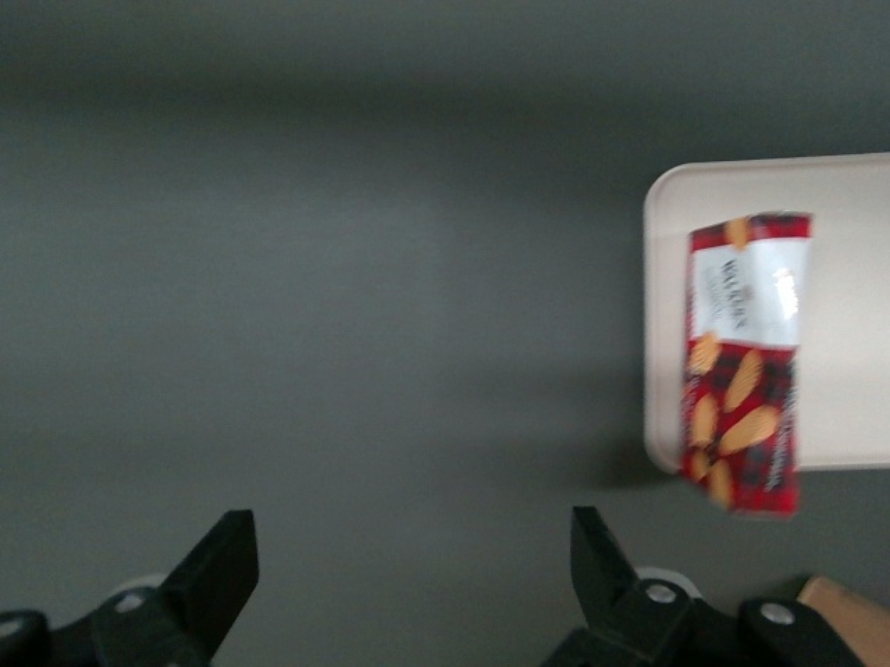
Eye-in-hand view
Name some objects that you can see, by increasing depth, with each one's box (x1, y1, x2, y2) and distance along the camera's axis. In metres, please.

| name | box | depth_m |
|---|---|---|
| red snack packet | [681, 213, 811, 517] | 0.353 |
| white plastic tray | [645, 153, 890, 471] | 0.446 |

